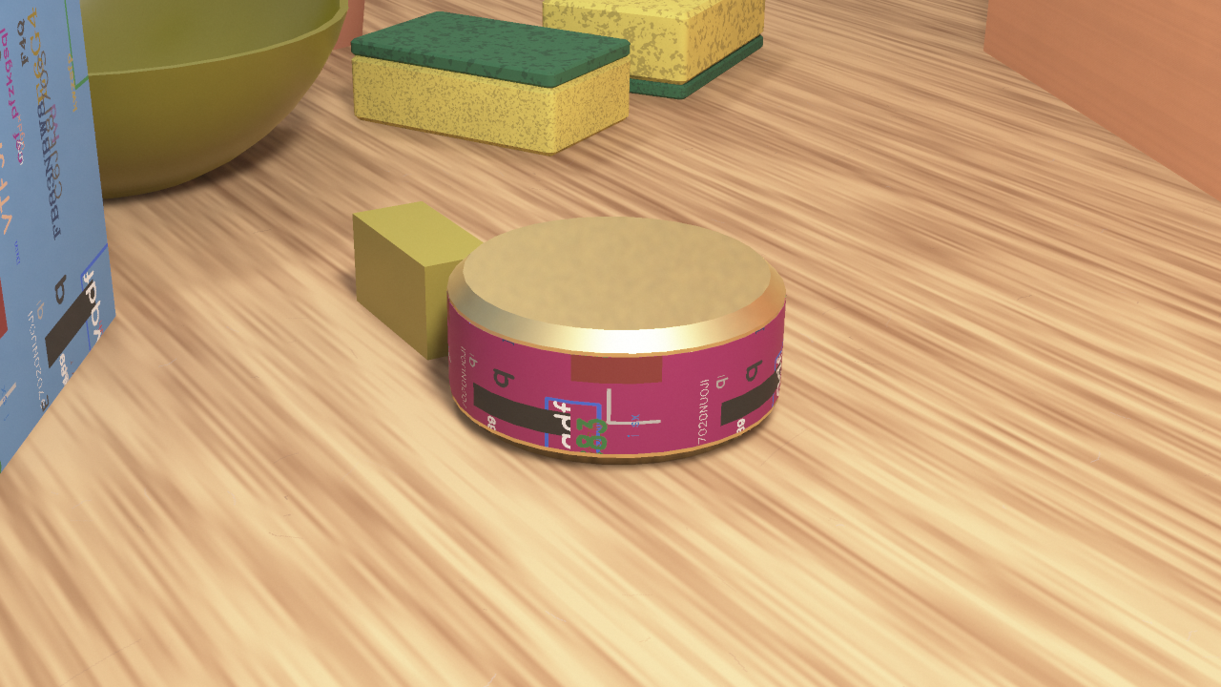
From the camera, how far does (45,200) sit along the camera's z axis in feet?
1.346

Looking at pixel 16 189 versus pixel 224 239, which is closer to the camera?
pixel 16 189

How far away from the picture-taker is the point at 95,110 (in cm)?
50.4

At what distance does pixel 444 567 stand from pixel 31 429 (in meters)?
0.121

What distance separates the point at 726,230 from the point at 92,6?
283mm

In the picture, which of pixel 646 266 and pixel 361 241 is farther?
pixel 361 241

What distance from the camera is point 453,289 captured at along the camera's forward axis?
1.340ft

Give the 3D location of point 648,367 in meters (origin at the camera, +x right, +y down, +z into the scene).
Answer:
(0.009, 0.006, 0.381)

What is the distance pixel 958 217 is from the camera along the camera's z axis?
0.559m

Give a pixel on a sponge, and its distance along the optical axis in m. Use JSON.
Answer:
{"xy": [491, 81], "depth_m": 0.612}

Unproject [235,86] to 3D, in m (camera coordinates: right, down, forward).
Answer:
(-0.119, -0.082, 0.526)

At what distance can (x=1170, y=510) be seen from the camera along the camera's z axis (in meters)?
0.379

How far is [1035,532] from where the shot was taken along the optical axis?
36.9 cm

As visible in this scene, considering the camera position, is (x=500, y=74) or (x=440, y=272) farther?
(x=500, y=74)

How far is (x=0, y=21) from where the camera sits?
14.91 inches

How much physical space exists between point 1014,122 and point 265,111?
0.298 m

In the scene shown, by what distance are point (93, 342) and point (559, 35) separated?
0.261 meters

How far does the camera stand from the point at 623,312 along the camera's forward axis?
15.35 inches
